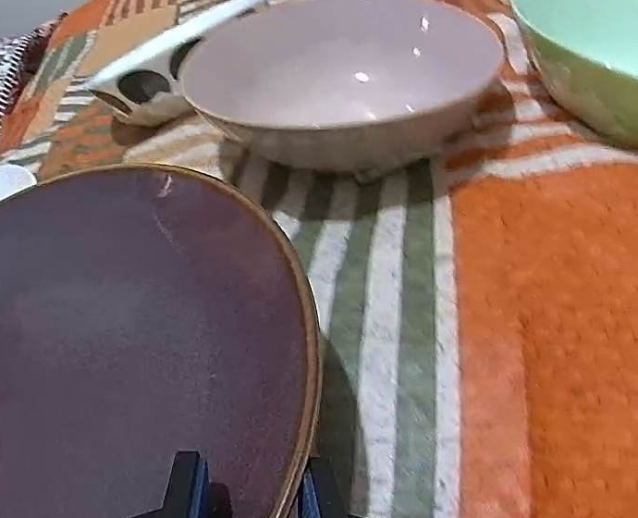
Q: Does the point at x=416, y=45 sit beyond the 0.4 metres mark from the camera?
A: Nope
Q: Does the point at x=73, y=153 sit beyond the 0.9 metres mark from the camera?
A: Nope
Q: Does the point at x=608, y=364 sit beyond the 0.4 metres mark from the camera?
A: Nope
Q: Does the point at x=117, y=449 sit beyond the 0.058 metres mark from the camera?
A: Yep
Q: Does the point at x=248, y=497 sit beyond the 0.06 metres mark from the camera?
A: Yep
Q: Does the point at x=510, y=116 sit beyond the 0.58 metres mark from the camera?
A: Nope
